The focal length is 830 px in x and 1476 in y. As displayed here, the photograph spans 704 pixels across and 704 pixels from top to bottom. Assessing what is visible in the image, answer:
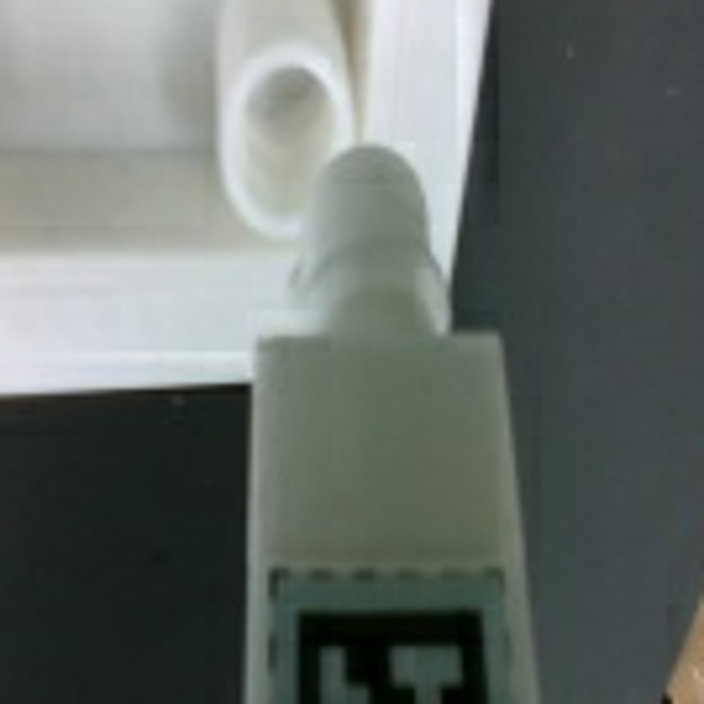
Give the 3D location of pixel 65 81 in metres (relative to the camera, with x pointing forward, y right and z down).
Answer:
(0.223, -0.076, -0.041)

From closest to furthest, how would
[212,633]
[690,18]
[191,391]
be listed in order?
[690,18], [191,391], [212,633]

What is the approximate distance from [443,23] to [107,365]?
0.104 meters

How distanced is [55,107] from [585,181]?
6.26 inches

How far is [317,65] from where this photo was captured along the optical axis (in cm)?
20.3

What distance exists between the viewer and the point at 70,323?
221 mm

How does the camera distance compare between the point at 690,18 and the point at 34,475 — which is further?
the point at 34,475

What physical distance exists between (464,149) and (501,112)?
3.8 centimetres

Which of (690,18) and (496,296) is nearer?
(690,18)

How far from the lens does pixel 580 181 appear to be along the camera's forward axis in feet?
0.869

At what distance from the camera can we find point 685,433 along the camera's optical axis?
1.050 feet

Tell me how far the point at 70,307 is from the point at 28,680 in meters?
0.137

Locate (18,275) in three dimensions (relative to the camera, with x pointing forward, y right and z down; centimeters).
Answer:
(21.4, -8.6, -1.1)

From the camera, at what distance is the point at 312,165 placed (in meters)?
0.218

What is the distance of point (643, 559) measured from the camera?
34.8 centimetres

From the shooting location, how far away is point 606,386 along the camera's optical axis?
30.3cm

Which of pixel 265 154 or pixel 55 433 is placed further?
pixel 55 433

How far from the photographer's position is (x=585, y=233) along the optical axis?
0.897 ft

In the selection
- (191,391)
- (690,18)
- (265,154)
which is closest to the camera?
(265,154)

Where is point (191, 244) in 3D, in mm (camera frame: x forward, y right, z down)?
(220, -42, -16)

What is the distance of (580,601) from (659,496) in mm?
42

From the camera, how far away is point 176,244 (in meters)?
0.220

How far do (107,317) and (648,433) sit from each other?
7.99 inches
